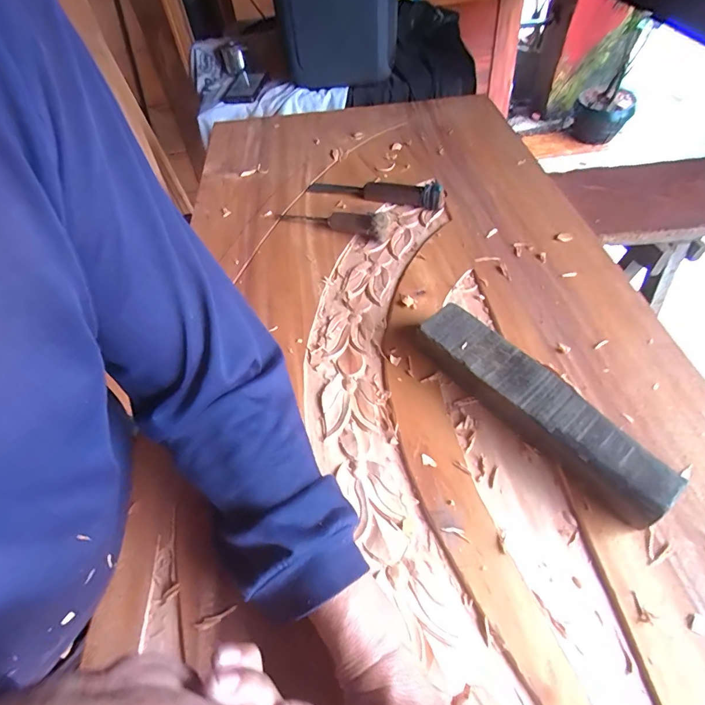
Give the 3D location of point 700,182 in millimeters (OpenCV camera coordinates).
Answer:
(566, -276, 636)

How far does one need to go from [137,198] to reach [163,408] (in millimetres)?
142

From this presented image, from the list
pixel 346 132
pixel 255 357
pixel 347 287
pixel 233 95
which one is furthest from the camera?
pixel 233 95

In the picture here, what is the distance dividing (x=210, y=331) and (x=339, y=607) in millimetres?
200

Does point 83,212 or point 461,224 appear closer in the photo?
point 83,212

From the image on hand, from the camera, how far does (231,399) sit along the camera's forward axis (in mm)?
289

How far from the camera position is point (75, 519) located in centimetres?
25.9

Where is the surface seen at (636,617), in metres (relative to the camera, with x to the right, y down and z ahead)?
(0.212, 0.198, 0.291)

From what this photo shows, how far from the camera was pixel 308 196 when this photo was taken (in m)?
0.66

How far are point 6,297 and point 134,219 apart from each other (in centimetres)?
7.4

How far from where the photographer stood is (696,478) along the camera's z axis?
0.34 meters

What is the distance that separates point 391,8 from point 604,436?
2.901 feet

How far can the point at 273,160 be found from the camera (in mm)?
718

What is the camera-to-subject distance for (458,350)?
40.0 cm

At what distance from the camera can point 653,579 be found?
0.30 m

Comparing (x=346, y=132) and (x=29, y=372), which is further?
(x=346, y=132)

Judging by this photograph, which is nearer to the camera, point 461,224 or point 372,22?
point 461,224

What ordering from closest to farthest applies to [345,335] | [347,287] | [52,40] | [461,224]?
[52,40] < [345,335] < [347,287] < [461,224]

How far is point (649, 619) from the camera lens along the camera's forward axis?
289 millimetres

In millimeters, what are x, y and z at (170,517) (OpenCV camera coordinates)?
(-167, 152, 361)

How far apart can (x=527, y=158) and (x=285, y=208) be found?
413mm

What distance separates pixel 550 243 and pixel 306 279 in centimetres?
34.6

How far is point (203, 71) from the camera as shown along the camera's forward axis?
102.4cm
